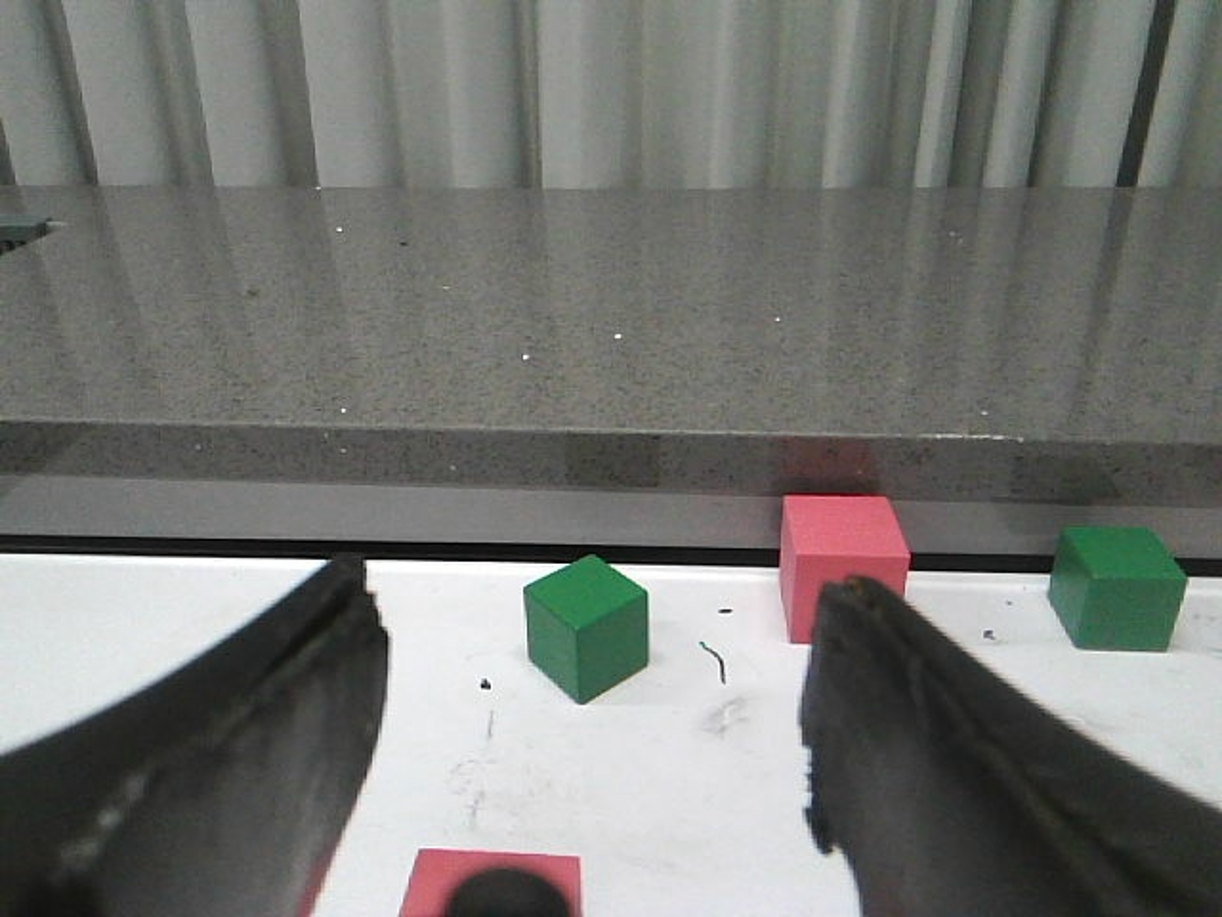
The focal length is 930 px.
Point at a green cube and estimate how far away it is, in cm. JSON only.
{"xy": [587, 612], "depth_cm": 47.4}
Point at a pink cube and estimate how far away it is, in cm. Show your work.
Location: (833, 535)
Opposite edges: (781, 569), (907, 569)
Apparent size = 907 - 781 = 126 px
Real size ≈ 6.8 cm
Depth = focal length · real size / apparent size = 930 · 6.8 / 126 = 50.2 cm
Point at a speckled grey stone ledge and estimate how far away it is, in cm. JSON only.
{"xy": [1003, 352], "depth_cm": 64.9}
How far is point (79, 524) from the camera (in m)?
0.613
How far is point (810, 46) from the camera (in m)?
1.073
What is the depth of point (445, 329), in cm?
70.5
